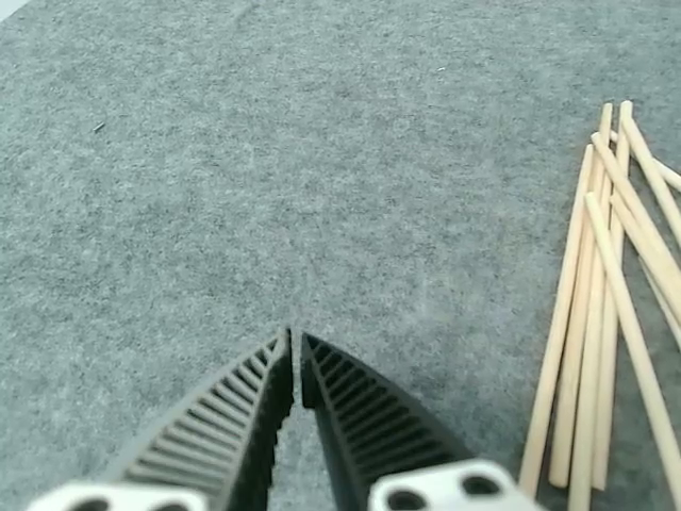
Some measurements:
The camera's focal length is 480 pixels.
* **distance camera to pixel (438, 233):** 19.5cm
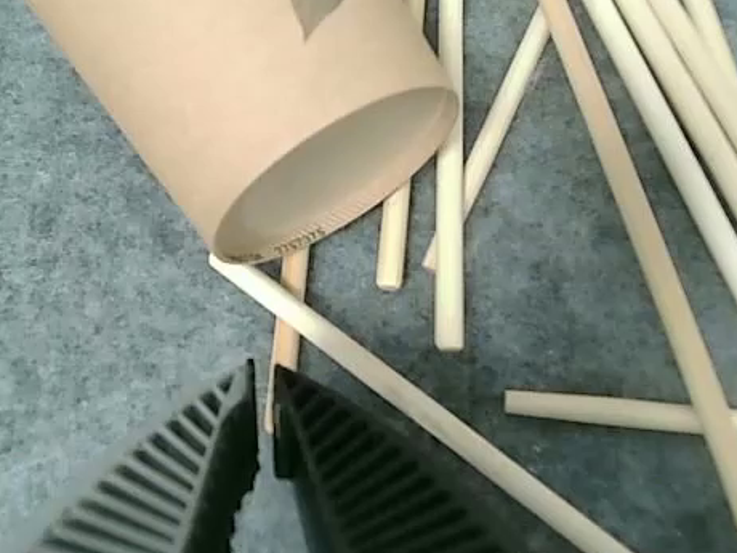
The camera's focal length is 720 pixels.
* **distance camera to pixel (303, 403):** 11.4cm
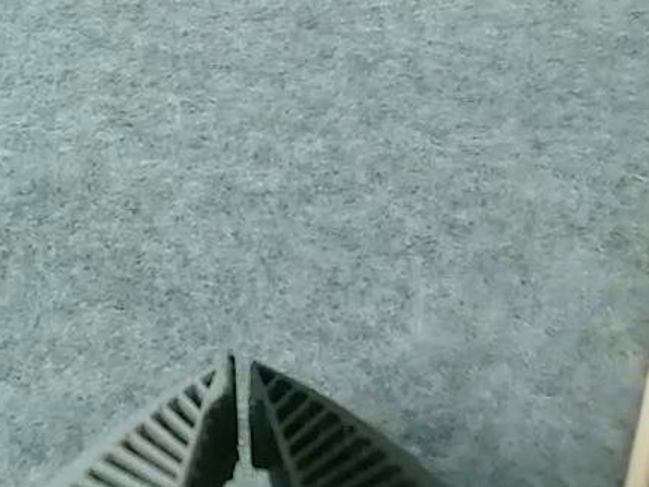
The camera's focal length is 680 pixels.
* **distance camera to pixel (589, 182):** 19.8cm
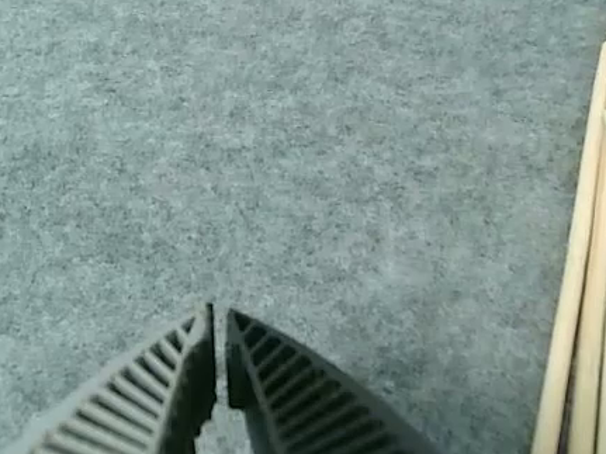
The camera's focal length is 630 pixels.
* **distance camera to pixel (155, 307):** 18.2cm
